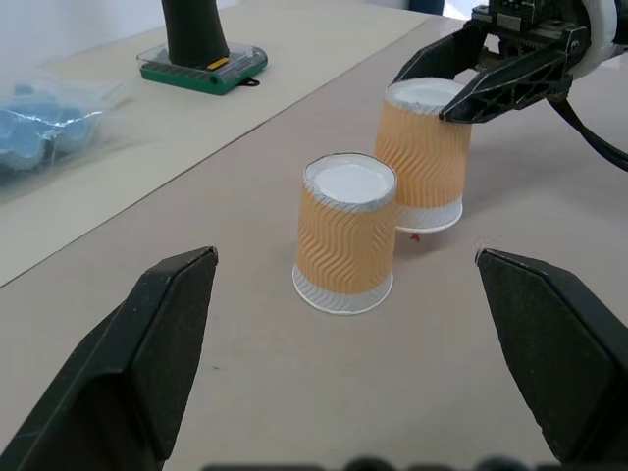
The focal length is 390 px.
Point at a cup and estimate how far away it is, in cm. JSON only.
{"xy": [347, 218], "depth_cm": 21.3}
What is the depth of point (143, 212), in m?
0.326
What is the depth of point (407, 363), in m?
0.227
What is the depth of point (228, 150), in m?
0.394
